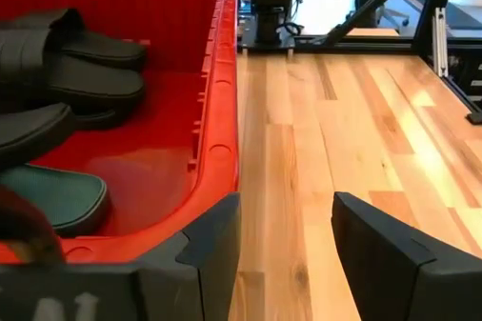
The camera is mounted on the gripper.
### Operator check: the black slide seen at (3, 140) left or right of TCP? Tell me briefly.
I'm going with left.

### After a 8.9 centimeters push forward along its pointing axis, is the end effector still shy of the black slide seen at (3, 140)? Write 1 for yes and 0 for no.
1

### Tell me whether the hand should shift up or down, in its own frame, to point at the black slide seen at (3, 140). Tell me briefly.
It's down in the gripper's frame.

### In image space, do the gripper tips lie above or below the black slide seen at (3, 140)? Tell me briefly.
In the picture, the gripper tips are below the black slide seen at (3, 140).

